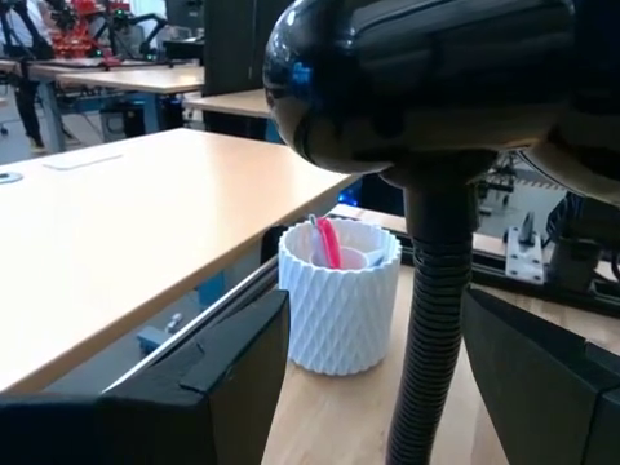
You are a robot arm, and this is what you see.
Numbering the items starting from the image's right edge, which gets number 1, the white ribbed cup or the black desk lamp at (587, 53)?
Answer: The black desk lamp.
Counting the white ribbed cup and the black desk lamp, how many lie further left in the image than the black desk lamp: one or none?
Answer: One.
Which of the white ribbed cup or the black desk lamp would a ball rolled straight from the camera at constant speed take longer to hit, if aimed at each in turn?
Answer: The white ribbed cup.
